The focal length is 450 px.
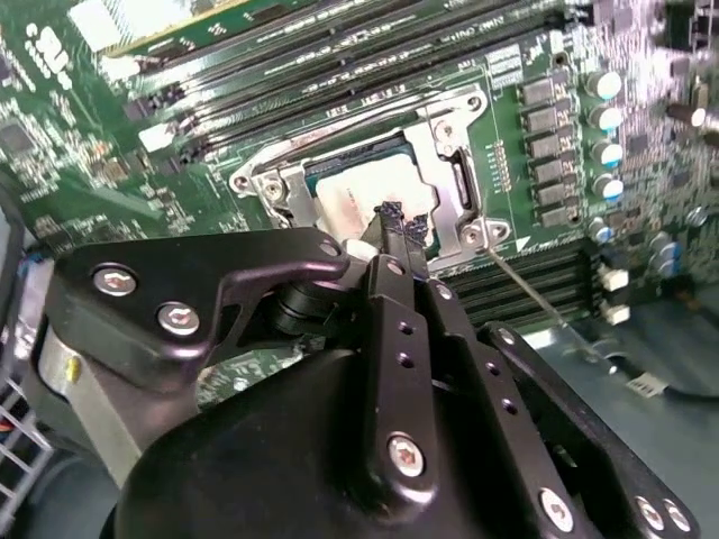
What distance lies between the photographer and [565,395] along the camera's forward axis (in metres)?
0.104

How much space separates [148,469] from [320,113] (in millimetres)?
137

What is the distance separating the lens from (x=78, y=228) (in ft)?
0.620

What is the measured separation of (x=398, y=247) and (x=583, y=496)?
0.081 m

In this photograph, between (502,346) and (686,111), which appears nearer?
(502,346)

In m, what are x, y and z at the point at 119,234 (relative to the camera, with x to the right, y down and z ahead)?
(-0.102, -0.014, 0.190)

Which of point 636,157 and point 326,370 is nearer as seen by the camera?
point 326,370

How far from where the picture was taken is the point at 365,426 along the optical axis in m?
0.065

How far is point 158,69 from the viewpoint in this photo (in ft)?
0.491

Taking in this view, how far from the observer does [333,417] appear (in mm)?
73

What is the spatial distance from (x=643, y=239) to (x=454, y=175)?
9.4 centimetres

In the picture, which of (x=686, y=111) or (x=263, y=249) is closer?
(x=263, y=249)

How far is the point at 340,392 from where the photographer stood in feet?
0.257

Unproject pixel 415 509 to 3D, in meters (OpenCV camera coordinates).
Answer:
(0.008, 0.032, 0.058)

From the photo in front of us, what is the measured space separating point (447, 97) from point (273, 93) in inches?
2.46

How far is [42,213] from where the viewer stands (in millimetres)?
185

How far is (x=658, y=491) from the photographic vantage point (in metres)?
0.084

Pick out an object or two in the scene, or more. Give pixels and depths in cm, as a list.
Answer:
- green motherboard (135, 179): 17.7 cm
- shiny cover (447, 133): 16.5 cm
